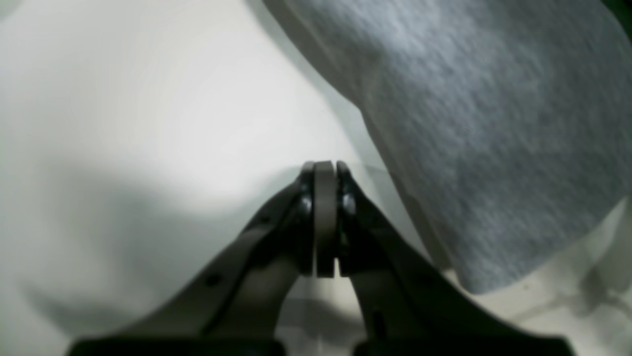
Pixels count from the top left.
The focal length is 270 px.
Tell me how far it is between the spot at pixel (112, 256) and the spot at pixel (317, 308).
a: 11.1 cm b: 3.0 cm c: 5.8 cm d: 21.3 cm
a
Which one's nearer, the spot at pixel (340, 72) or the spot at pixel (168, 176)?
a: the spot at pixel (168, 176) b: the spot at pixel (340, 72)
b
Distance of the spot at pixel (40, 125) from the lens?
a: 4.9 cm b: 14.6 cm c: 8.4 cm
b
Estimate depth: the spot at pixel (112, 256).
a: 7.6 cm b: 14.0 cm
b
